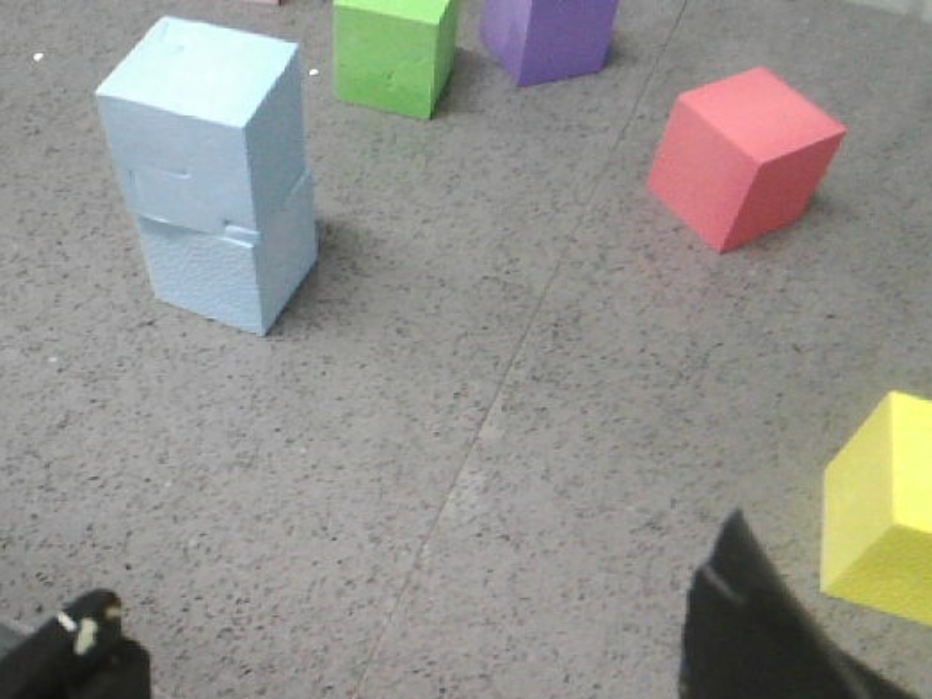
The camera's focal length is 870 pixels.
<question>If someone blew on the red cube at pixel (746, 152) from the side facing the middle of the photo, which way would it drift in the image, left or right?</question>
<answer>Right</answer>
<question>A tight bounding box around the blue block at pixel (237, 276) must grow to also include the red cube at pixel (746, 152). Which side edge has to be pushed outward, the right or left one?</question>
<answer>Right</answer>
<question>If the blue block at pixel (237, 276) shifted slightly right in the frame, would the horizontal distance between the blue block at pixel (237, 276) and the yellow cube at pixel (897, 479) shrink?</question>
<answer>Yes</answer>
